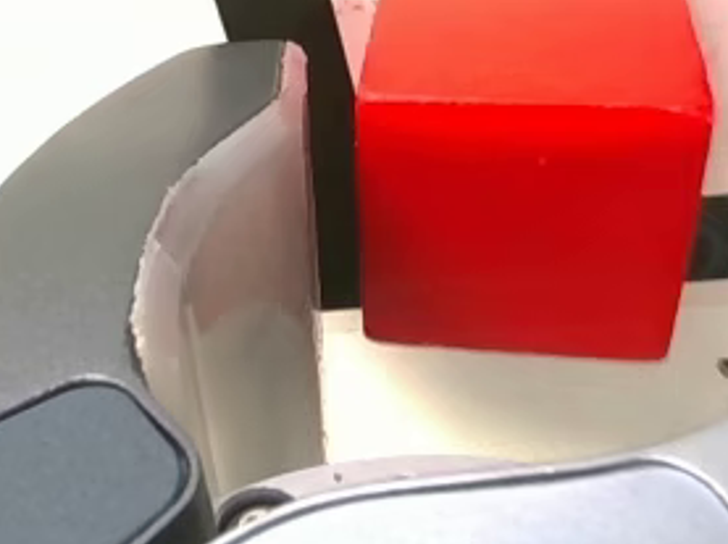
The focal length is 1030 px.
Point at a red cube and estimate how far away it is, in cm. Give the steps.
Location: (532, 106)
Endpoints: (358, 157), (705, 157)
Span in the image = 705 - 358 = 347 px
Physical span ≈ 3.9 cm
Distance from the camera = focal length · physical span / span in the image = 1030 · 3.9 / 347 = 11.6 cm
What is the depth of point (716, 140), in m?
0.159
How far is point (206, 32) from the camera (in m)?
0.164
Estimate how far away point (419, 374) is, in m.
0.199
